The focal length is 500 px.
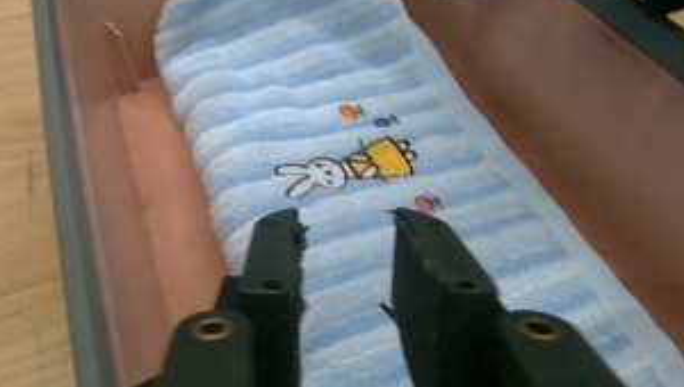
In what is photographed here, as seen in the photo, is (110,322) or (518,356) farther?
(110,322)

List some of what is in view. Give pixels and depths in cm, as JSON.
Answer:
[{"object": "towel", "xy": [406, 144], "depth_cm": 22.2}]

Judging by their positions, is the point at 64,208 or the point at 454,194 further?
the point at 454,194

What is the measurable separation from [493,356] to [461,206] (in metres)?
0.135

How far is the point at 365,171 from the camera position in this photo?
0.689ft

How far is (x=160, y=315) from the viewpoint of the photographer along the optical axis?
0.576 feet

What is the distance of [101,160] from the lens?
5.89 inches

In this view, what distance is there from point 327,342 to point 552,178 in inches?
5.15

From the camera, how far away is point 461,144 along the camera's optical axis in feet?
0.734

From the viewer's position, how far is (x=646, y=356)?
6.80 inches

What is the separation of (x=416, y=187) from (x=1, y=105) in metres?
0.222

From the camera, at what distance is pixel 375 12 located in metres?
0.251

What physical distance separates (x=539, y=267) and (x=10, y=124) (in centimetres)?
25.9

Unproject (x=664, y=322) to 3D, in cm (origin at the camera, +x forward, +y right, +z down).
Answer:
(19.3, 12.0, 4.9)

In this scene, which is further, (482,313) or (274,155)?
(274,155)

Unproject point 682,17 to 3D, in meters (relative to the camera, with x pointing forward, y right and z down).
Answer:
(0.347, 0.219, -0.113)

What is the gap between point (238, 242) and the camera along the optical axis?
0.181 meters

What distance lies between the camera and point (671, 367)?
0.563 ft
